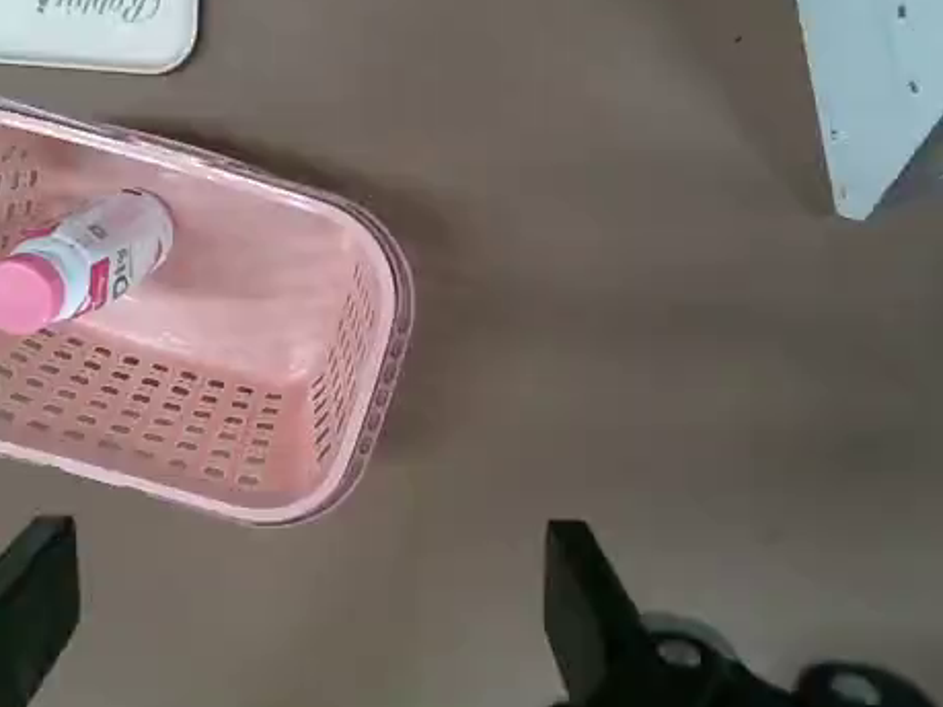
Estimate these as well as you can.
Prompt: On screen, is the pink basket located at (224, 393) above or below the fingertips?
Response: In the image, the pink basket located at (224, 393) is above the fingertips.

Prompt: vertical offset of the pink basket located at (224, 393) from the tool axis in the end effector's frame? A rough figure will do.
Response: Go 9 cm down.

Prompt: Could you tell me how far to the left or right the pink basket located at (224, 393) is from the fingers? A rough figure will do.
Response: 10 cm left, approximately.

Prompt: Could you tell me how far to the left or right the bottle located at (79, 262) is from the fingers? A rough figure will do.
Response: 15 cm left, approximately.

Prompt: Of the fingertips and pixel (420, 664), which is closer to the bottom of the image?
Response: Pixel (420, 664) is closer to the bottom edge than the fingertips.

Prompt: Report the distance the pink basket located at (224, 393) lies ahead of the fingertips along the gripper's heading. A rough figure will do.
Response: I'd say 42 cm.

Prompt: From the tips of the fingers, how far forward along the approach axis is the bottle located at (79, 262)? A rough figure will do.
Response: 27 cm.

